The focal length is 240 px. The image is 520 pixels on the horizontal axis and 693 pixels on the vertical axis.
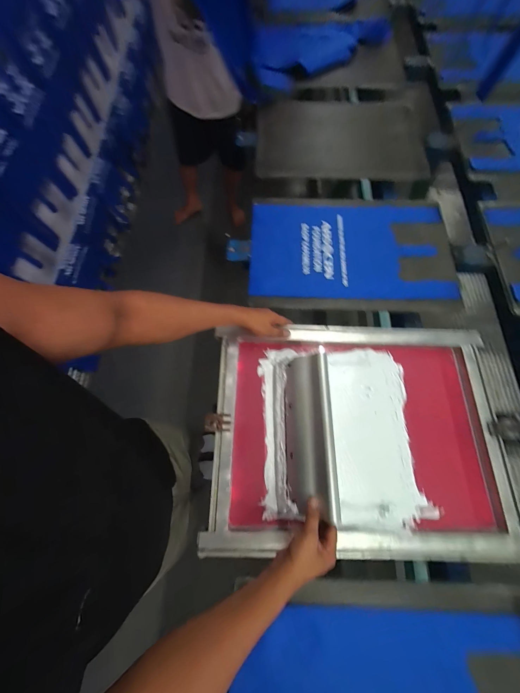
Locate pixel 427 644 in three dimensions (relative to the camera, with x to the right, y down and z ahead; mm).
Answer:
(333, 594, 484)

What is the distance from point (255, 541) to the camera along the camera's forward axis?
472 mm

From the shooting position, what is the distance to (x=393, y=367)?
613 mm

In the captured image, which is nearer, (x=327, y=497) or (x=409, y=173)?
(x=327, y=497)

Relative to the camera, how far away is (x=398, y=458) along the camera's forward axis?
1.793 feet

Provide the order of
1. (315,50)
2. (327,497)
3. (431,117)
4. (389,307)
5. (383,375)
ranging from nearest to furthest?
(327,497)
(383,375)
(389,307)
(315,50)
(431,117)

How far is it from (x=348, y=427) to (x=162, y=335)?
465mm

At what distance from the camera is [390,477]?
53.1cm

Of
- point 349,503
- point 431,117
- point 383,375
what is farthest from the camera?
point 431,117

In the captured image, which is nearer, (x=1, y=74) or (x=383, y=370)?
(x=383, y=370)

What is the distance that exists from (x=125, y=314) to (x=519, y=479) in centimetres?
188.2

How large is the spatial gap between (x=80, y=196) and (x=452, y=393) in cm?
203.0

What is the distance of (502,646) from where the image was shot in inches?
17.69

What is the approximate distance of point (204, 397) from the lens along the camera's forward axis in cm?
97.1

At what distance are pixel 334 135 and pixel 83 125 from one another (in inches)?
61.98

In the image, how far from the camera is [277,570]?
1.216 ft

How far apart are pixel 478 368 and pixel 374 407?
27.3 cm

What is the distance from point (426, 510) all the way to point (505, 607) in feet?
0.649

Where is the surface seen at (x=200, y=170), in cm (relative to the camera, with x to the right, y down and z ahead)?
(-37.8, -112.5, 155.6)

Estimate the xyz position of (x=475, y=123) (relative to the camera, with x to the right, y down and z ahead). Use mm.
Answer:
(830, -859, 935)

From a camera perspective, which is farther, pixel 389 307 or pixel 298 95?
pixel 298 95

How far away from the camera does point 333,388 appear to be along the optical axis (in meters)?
0.598

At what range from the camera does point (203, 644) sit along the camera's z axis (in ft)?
1.000
